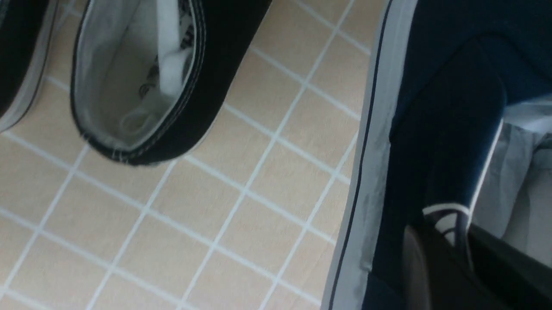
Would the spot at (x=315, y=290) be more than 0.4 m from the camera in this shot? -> no
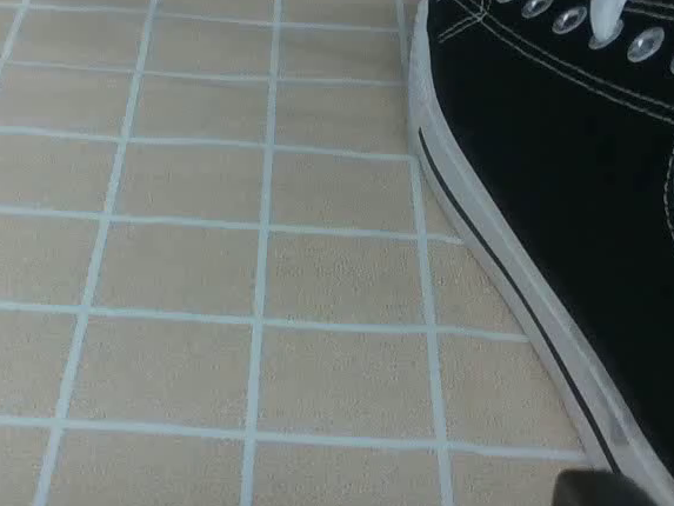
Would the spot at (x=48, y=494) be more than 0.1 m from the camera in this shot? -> yes
